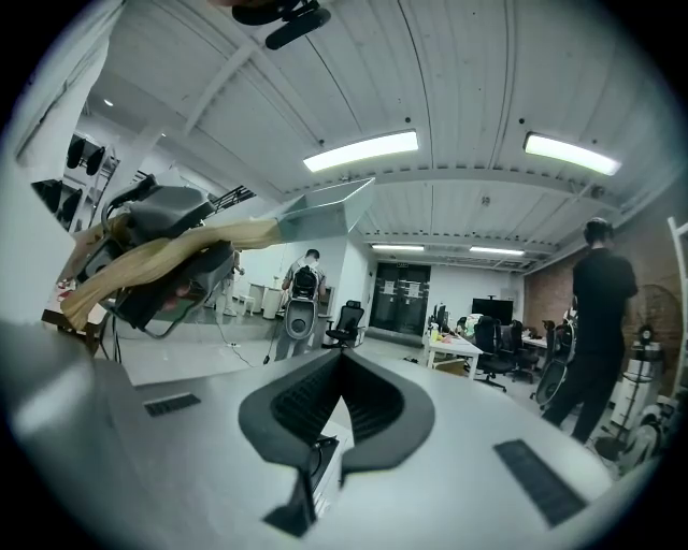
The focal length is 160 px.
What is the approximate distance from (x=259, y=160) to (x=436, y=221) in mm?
3241

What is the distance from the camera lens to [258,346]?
2.394 metres

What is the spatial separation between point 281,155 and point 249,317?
3028 millimetres

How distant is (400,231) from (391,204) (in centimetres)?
104.6

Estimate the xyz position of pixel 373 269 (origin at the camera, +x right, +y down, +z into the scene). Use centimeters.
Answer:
(90.6, -9.5, 500.7)

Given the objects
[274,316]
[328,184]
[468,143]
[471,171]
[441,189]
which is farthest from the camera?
[274,316]

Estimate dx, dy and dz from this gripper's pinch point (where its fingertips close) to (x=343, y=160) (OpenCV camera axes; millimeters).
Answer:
(-4, -1170, 1331)

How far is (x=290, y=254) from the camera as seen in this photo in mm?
4067

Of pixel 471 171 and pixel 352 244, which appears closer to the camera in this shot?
pixel 471 171

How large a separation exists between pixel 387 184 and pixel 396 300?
347.7 centimetres

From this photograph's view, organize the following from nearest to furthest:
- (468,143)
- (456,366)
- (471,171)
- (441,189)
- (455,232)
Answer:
(468,143) → (471,171) → (456,366) → (441,189) → (455,232)

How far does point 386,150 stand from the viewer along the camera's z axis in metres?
1.228

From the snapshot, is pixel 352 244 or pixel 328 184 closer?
pixel 328 184

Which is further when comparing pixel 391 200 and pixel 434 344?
pixel 391 200

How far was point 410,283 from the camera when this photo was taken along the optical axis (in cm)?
455.4

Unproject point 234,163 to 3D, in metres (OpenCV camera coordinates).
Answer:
(-1.718, -1.702, 1.977)

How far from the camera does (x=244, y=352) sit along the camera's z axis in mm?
2019

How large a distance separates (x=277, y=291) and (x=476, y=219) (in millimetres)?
4381

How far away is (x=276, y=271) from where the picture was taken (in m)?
4.122

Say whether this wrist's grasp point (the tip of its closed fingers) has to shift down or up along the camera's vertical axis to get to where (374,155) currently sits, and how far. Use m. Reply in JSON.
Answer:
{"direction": "up", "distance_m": 1.141}

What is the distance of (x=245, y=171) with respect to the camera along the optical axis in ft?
7.069

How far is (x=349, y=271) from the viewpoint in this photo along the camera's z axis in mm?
3654

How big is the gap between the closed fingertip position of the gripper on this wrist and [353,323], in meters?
3.135

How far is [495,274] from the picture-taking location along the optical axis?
3.485 meters

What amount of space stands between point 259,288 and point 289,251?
121.9 cm

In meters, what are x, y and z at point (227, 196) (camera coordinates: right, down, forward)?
(-4.271, -2.780, 4.848)

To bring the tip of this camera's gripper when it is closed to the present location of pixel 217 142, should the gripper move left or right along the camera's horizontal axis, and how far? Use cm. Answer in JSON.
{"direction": "left", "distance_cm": 182.4}
